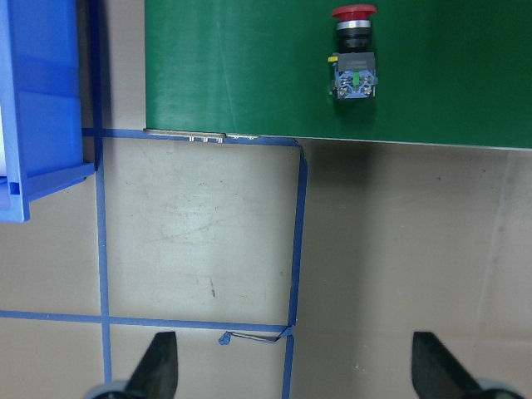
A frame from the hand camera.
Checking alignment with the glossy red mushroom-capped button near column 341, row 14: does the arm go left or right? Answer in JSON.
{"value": "right"}
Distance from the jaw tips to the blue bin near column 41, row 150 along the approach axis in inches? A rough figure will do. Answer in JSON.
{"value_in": 8}
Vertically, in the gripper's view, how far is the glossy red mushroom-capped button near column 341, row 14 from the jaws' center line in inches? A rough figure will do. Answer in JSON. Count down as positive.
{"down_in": -8}
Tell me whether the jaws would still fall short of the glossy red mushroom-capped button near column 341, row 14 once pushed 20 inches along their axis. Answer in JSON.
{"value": false}
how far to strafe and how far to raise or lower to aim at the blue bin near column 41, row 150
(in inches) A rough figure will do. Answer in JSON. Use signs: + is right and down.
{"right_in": -9, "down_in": -3}
